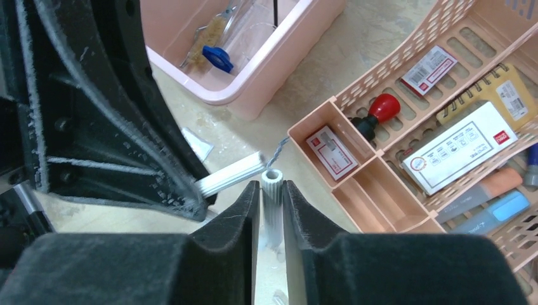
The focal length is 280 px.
[request] Gripper aimed at the pink plastic bin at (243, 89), within 40 millimetres? (Y/N)
[reply] N
[request] Lateral shift needed to align the end effector with the blue cap at (216, 54) in mm? A rough figure will do. Positive means right.
[reply] -83
[request] Could you estimate how far the blue cap at (216, 54) is from the camera in mm? A rough figure will do.
[reply] 399
[request] What's the z-distance of the pink plastic bin from the camera in mm? A rough figure will do.
[reply] 279
